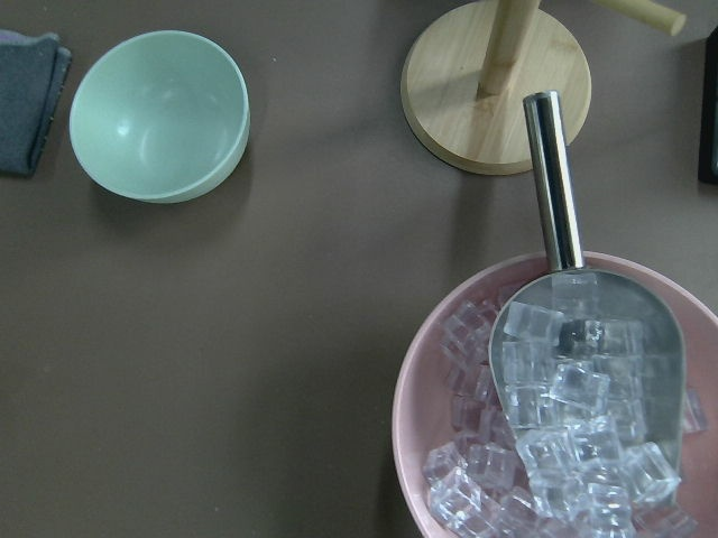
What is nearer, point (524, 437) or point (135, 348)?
point (524, 437)

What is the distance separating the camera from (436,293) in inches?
15.54

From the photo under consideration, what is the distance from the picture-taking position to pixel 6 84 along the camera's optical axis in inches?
17.69

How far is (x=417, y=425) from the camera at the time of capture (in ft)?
1.058

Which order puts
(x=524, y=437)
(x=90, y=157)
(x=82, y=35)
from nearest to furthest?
1. (x=524, y=437)
2. (x=90, y=157)
3. (x=82, y=35)

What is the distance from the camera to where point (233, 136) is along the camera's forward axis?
412 millimetres

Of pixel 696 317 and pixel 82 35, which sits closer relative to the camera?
pixel 696 317

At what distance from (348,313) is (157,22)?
1.031 ft

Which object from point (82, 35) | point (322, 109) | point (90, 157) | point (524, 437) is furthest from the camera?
point (82, 35)

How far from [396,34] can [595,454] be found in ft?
1.166

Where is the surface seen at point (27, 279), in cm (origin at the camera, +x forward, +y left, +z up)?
(42.1, 27.1, -1.0)

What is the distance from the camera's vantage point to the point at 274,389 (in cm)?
38.9

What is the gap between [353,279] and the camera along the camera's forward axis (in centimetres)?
40.2

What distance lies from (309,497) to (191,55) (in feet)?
1.129

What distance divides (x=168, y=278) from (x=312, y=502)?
0.203 metres

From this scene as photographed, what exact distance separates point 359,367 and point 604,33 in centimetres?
34.0

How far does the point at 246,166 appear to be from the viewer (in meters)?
0.428

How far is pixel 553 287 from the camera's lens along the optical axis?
0.295m

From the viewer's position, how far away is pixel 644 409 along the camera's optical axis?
11.36 inches

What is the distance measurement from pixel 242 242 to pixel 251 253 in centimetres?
1.2

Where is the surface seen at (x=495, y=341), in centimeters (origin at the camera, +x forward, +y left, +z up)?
(29.3, -7.6, -4.2)

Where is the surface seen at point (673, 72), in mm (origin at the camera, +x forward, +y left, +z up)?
(418, -253, 158)
